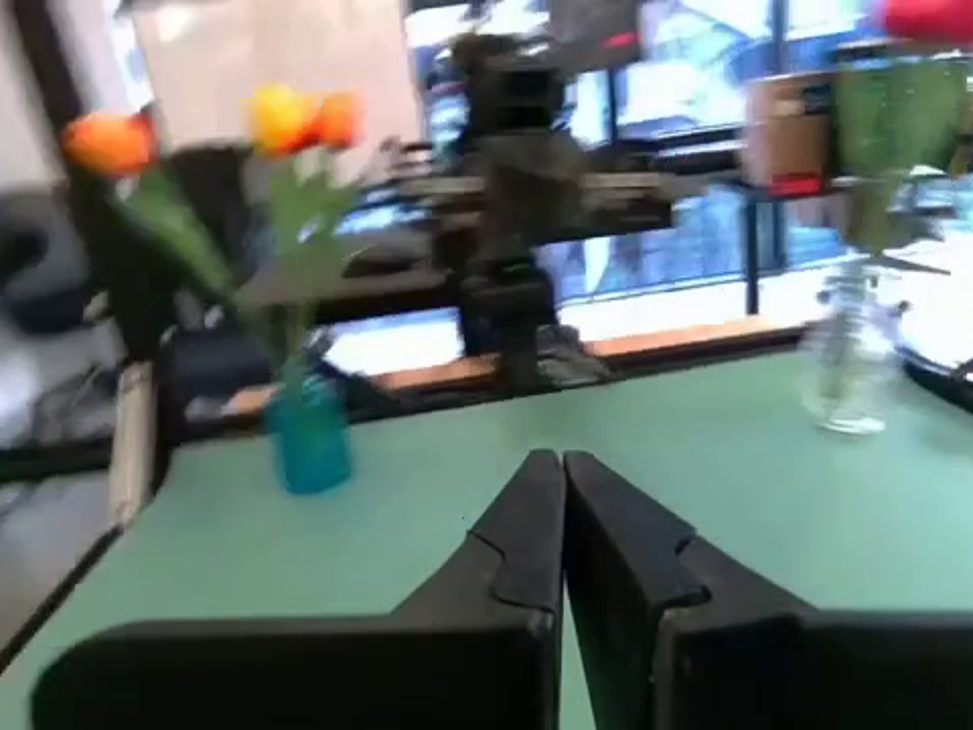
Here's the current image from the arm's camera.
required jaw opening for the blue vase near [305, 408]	6.4 centimetres
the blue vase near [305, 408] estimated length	9.9 centimetres
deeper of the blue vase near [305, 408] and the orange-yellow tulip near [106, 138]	the blue vase
